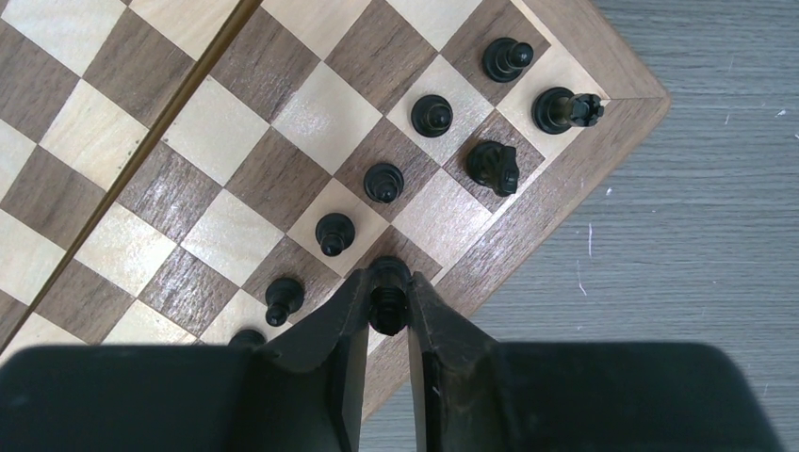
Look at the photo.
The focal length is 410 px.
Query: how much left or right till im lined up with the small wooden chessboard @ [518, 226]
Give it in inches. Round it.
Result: I'd say 2 in right.
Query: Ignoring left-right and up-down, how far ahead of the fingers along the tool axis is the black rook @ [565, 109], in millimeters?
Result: I'd say 39 mm.
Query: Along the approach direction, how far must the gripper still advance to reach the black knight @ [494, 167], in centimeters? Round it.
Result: 3 cm more.
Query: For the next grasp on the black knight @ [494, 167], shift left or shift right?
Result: Right, judging by the image.
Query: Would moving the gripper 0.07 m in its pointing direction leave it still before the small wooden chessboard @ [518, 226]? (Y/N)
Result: N
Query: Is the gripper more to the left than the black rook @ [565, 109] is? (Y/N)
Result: Y
